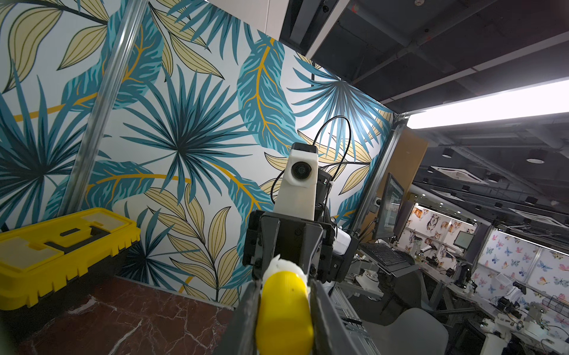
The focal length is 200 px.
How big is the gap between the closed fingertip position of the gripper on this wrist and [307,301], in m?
0.012

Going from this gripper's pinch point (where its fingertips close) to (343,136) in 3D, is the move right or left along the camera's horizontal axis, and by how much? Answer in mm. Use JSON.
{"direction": "right", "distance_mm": 245}

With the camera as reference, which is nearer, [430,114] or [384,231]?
[430,114]

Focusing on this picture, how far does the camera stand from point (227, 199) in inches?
30.64

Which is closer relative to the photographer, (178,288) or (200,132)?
(200,132)

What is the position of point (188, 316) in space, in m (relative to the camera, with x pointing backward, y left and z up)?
(-0.659, 0.317, -0.435)

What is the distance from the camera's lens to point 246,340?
0.063 metres

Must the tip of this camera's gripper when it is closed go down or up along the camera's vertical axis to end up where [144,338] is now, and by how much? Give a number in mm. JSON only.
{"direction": "down", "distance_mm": 365}

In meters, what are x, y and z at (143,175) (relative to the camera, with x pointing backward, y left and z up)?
(-0.718, 0.504, 0.005)

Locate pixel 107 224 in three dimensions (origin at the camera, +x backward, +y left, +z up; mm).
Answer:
(-622, 552, -140)

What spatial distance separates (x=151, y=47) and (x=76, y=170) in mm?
456

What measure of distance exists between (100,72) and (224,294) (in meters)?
0.858

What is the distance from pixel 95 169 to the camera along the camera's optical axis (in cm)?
69.1

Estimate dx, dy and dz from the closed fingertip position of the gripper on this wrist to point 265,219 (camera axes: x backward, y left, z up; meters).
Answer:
(-0.117, 0.019, 0.008)

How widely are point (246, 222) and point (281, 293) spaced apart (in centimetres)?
73.9

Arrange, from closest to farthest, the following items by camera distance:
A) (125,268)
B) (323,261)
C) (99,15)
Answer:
(323,261) < (99,15) < (125,268)

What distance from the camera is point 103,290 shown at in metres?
0.616

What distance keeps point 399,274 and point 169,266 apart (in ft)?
2.920

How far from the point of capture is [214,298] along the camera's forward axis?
82.9 centimetres

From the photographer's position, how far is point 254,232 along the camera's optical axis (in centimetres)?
22.6

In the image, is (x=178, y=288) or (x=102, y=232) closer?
(x=102, y=232)

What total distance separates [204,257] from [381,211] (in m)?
0.692

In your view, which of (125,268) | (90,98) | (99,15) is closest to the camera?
(99,15)

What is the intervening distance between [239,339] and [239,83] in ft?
2.528

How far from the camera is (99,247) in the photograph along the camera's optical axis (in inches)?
21.26

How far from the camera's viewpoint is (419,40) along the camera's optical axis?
2.204m

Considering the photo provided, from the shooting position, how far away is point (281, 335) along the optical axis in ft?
0.252
